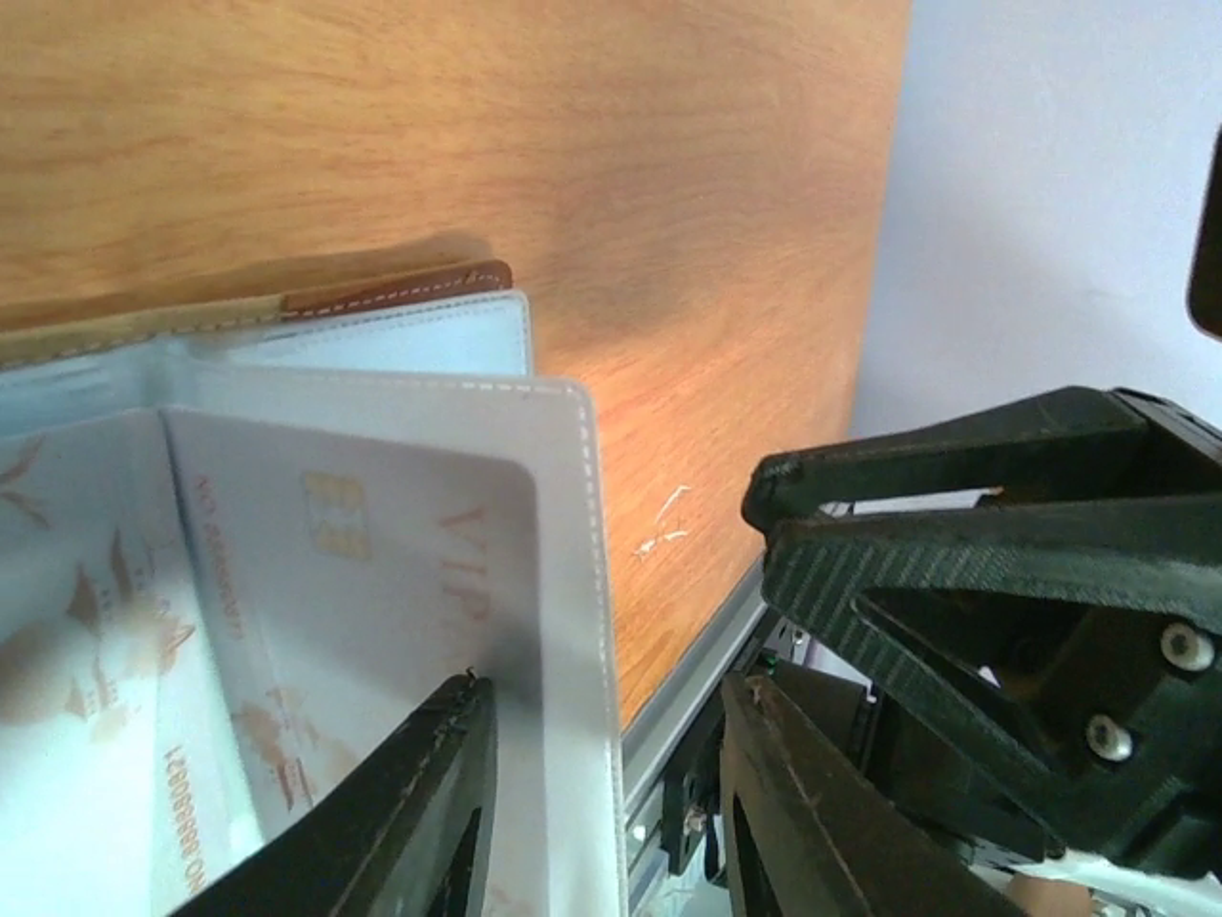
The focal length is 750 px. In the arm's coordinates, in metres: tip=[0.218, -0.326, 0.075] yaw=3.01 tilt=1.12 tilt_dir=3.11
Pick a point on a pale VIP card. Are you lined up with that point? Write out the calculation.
Pale VIP card: pixel (363, 574)
Spot straight below the gripper: (610, 717)
Offset right in the picture ≈ -0.012 m
Offset up in the picture ≈ 0.019 m
Picture right, in the arm's axes = (cos(yaw), sin(yaw)) = (cos(3.01), sin(3.01)) = (-0.991, 0.131)
Picture up, in the arm's axes = (-sin(yaw), cos(yaw)) = (-0.131, -0.991)
Move = offset right × picture right + offset up × picture up = -0.012 × (-0.991, 0.131) + 0.019 × (-0.131, -0.991) = (0.009, -0.020) m
New position = tip + move = (0.218, -0.326) + (0.009, -0.020) = (0.227, -0.346) m
Distance to move = √(0.009² + (-0.020)²) = 0.022 m
Lined up (within 0.02 m)? 0.022 ≥ 0.02, so no
